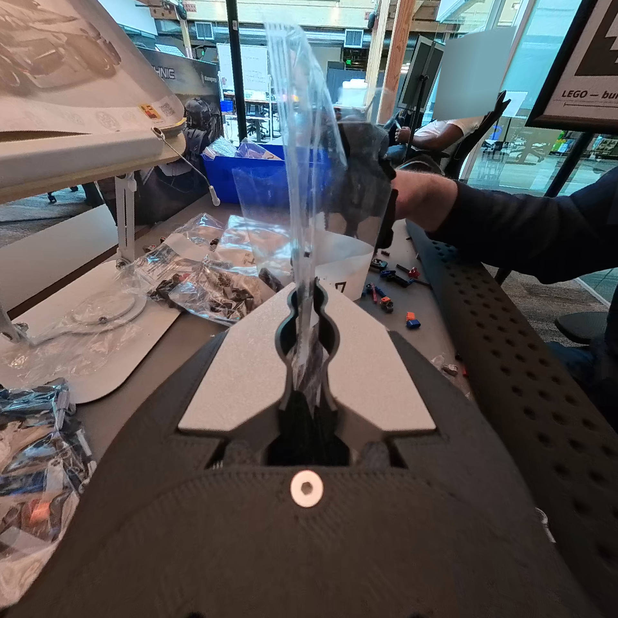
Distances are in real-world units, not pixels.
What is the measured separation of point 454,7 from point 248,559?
23.311 ft

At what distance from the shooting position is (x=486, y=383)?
0.241 metres

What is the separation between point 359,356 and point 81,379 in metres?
0.274

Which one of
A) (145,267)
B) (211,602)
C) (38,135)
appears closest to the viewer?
(211,602)

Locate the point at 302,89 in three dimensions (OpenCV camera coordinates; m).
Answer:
(-0.002, -0.081, 0.095)

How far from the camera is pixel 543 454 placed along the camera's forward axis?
18.9 centimetres

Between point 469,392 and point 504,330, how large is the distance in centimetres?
9.8

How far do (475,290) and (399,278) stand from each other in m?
0.100

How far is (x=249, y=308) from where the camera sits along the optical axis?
0.295m

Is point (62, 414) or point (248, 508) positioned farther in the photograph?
point (62, 414)

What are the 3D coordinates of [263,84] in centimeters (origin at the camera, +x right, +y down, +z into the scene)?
(-80.6, -400.7, 462.1)

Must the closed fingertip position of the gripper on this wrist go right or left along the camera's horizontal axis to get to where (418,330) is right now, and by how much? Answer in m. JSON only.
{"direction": "right", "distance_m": 0.134}

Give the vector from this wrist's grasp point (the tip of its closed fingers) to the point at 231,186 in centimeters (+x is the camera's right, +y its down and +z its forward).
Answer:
(-18.0, -27.1, 45.4)

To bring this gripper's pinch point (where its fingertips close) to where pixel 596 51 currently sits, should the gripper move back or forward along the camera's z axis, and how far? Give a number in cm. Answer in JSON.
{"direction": "forward", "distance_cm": 37.2}

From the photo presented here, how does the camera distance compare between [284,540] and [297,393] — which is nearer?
[284,540]

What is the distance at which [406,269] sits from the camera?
1.388 ft

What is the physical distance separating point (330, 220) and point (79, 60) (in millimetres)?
282

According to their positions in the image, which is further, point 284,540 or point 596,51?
point 596,51

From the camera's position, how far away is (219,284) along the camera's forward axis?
0.301 meters

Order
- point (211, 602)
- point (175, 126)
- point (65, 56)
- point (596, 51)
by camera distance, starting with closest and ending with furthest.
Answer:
point (211, 602), point (65, 56), point (175, 126), point (596, 51)

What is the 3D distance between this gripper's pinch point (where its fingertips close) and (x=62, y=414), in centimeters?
21.7

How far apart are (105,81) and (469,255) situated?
51.1 centimetres

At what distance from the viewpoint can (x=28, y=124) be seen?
17.6 cm

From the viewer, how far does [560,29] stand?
10.683 ft

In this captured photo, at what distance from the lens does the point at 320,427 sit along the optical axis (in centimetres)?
20.6

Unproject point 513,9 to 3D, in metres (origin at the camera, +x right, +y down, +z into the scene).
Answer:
(2.814, -4.124, 3.566)

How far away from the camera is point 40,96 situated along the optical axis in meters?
0.193
